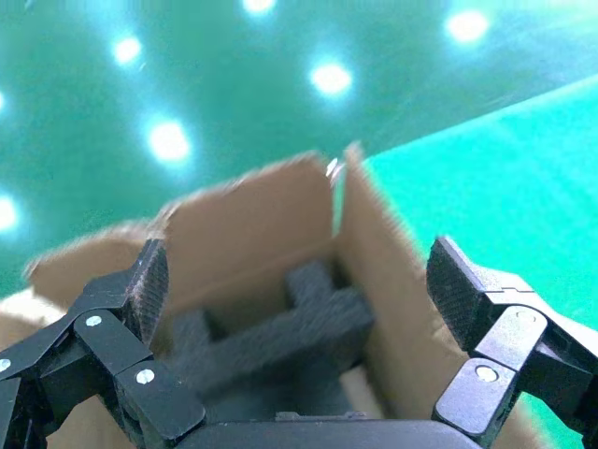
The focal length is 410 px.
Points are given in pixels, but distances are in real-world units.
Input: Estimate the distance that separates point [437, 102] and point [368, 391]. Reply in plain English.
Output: Around 389 millimeters, point to point.
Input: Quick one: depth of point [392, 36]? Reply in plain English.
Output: I'd say 630 millimeters.
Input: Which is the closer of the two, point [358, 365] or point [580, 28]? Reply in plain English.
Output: That would be point [358, 365].
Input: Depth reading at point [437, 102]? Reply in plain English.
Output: Its depth is about 572 millimeters.
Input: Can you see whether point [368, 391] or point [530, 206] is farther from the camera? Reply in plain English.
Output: It's point [530, 206].
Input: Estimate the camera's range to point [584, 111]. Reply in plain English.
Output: 557 millimeters from the camera.
